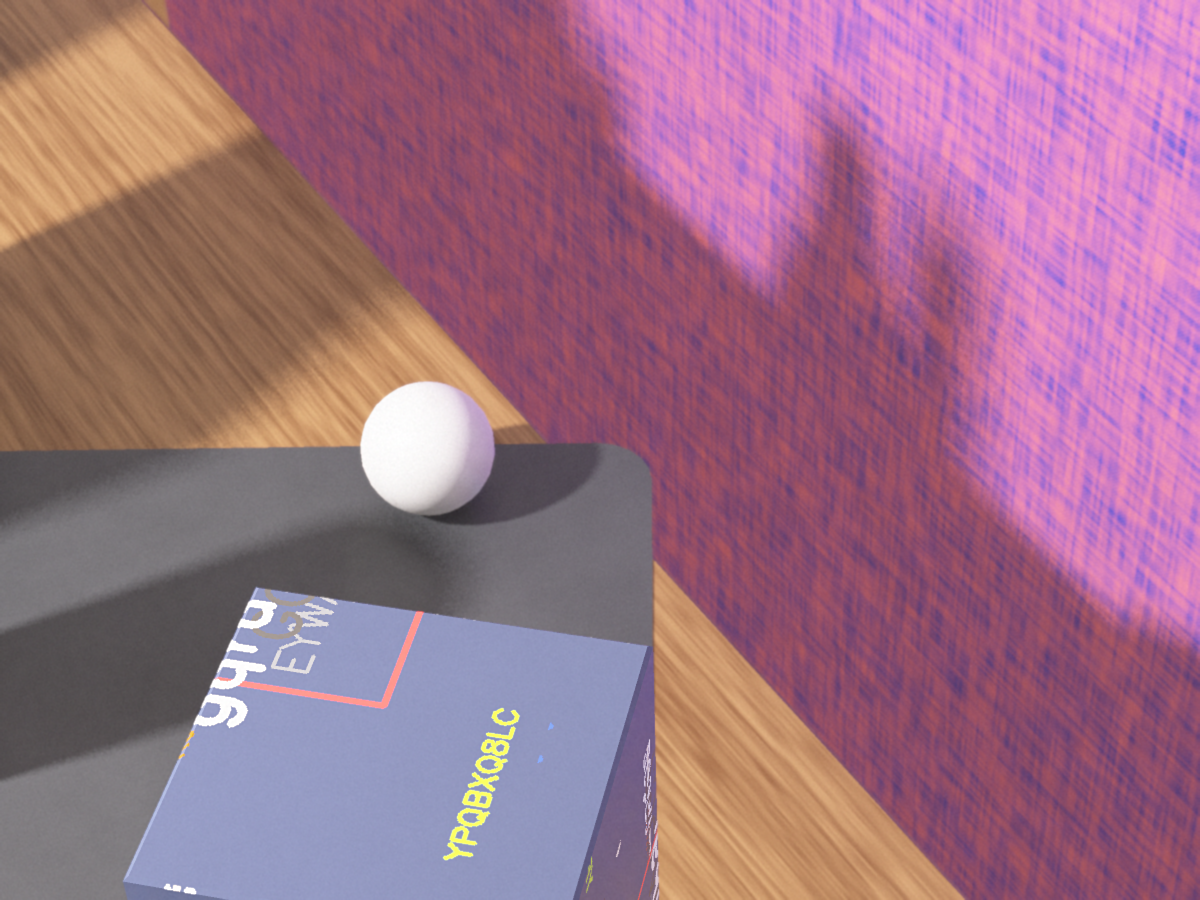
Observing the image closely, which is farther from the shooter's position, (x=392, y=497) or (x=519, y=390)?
(x=519, y=390)

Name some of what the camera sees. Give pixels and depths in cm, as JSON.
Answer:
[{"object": "ball", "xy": [427, 448], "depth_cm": 76.1}]

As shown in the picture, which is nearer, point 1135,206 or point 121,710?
point 121,710

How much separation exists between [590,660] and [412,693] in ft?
0.100

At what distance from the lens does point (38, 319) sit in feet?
2.832

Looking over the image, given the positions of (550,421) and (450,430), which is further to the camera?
(550,421)

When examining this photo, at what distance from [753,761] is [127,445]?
0.232 metres

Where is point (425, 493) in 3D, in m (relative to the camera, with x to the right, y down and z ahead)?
(-0.051, 0.013, 0.766)

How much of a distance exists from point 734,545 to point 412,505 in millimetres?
580

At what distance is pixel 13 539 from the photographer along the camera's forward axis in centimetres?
78.6

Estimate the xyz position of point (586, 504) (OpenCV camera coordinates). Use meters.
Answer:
(-0.004, 0.017, 0.790)

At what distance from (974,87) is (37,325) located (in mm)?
361

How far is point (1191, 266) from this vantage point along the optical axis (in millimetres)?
908

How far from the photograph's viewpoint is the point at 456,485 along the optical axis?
767 millimetres

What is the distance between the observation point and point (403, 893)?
0.404m

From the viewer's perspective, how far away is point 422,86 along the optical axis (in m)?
1.463

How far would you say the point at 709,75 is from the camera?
1162 mm

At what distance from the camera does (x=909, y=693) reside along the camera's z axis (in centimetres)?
122.8
